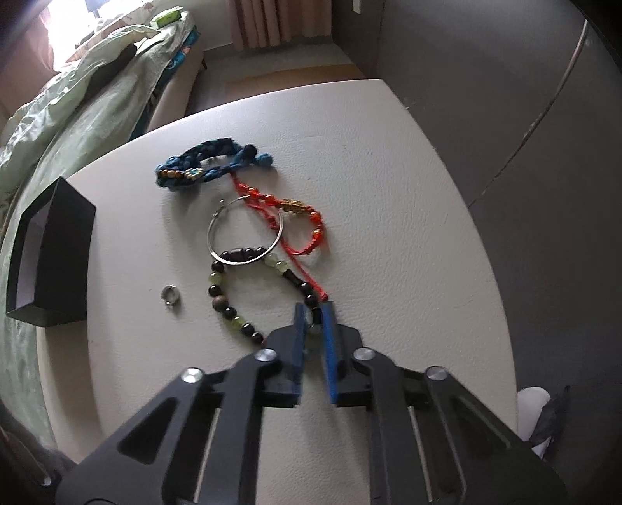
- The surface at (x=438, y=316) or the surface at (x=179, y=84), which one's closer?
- the surface at (x=438, y=316)
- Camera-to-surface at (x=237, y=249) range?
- 14 cm
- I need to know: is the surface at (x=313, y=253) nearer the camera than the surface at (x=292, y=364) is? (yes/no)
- no
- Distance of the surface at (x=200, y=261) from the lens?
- 14 cm
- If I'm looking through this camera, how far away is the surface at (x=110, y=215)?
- 16 cm
